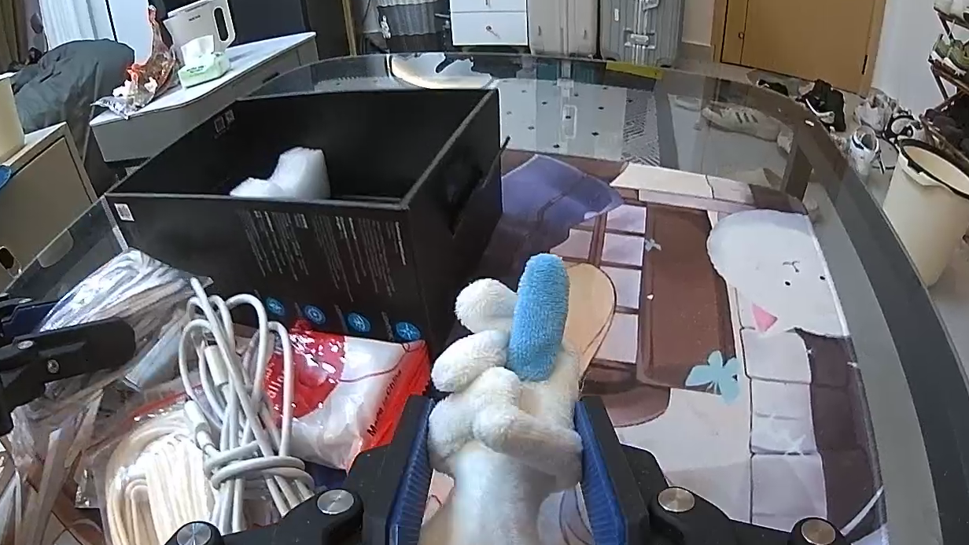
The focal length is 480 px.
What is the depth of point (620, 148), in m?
0.348
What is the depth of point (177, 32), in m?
0.980
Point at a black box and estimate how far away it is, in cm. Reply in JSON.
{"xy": [377, 260], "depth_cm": 16.0}
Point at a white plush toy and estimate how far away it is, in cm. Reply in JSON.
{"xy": [504, 437], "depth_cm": 9.4}
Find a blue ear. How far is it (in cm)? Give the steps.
Position in the image: (539, 320)
Opposite edges: (530, 381), (549, 254)
Apparent span = sqrt((549 - 530)**2 + (381 - 254)**2) = 128 px
Real span ~ 3.1 cm
Depth = focal length * real span / apparent span = 480 * 3.1 / 128 = 11.6 cm
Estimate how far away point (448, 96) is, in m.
0.233
